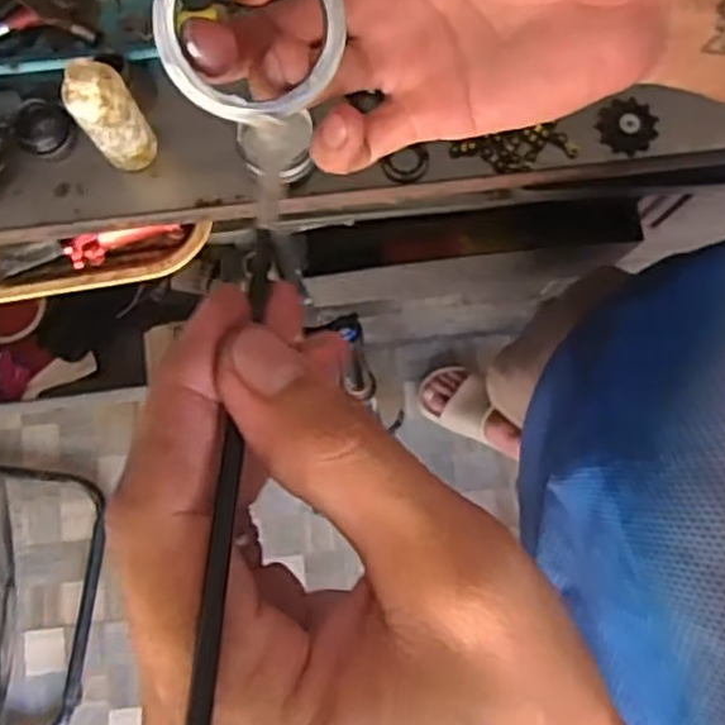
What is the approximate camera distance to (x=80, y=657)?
1.405 m

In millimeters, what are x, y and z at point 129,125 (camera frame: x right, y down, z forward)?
(-155, -159, 538)

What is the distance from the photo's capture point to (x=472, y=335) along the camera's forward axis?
1478 mm

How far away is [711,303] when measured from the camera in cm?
34.5

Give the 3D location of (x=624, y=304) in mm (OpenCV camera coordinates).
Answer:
(147, -34, 464)

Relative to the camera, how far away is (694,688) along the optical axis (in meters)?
0.317

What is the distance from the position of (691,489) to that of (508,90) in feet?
0.523

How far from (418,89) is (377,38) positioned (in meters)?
0.022

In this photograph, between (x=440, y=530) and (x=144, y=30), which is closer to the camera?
(x=440, y=530)

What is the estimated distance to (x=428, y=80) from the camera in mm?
270

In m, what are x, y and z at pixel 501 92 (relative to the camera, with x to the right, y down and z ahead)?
(0.047, -0.091, 0.270)

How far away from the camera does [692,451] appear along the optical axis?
315 mm

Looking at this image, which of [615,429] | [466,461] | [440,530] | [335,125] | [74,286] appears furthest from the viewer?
[466,461]

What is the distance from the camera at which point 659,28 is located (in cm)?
26.6

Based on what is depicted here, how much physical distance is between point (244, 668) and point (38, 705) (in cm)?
141.6

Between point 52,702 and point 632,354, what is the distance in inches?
50.14

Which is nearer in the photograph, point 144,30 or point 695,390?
point 695,390

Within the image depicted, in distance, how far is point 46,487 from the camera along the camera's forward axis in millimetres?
1456

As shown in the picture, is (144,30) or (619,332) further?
(144,30)

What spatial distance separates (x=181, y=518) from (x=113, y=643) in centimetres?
140.3

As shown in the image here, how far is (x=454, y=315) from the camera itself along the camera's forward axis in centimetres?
128.7

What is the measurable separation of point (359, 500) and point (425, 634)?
0.027 metres

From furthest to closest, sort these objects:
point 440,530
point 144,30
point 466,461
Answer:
point 466,461 > point 144,30 > point 440,530
